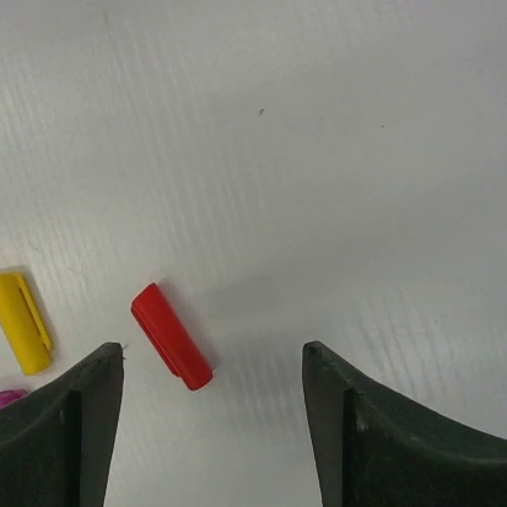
If the red cap at (x=151, y=309) had been mistakenly moved to exactly where the yellow cap at (x=6, y=291) is, which way would it need to go back in the image, left or right? -> Right.
If a marble started at the yellow cap at (x=6, y=291) and rolled straight toward the right edge of the photo, would it cross the photo's centre line? -> Yes.
Would the left arm have the shorter reach to the red cap at (x=151, y=309), if arms stood at the photo's left and right edges? -> Yes.
